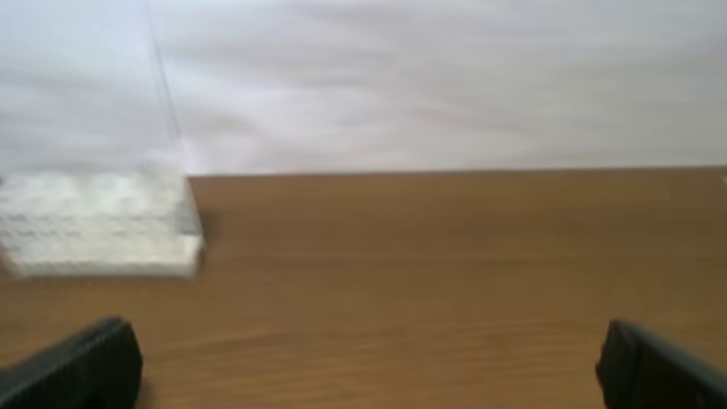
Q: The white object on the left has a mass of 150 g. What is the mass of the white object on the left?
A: The white object on the left has a mass of 150 g.
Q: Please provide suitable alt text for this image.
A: A white object rests on a brown surface before a pale backdrop, seen from a gripper-mounted camera.
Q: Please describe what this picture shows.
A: A blurry view shows a brown wood-like surface with a white, rack-like object on the left, a pale wrinkled backdrop behind it, and dark gripper tips at the lower corners.
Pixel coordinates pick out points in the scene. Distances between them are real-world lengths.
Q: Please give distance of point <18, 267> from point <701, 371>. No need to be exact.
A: 57cm
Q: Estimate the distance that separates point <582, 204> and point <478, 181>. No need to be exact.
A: 13cm
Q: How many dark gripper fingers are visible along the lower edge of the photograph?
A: Two fingers.
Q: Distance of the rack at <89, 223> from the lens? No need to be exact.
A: 44cm
